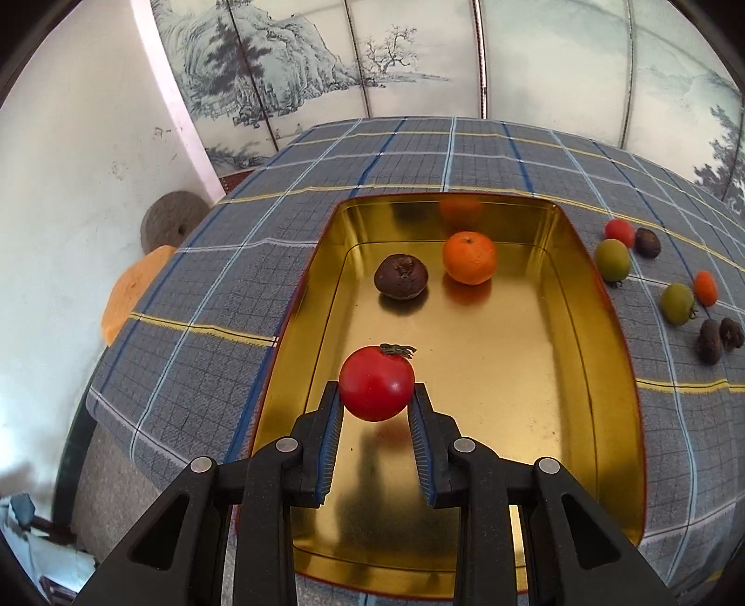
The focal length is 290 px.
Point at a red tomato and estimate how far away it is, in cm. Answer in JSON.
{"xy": [376, 377], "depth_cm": 10.5}
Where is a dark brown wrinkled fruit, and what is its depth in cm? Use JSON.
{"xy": [402, 276], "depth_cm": 19.2}
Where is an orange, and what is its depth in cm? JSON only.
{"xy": [469, 253], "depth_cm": 18.2}
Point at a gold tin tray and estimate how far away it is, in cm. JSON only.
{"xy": [524, 356], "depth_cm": 16.3}
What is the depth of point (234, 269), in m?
0.264
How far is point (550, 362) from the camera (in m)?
0.156
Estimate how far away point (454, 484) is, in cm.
6.7
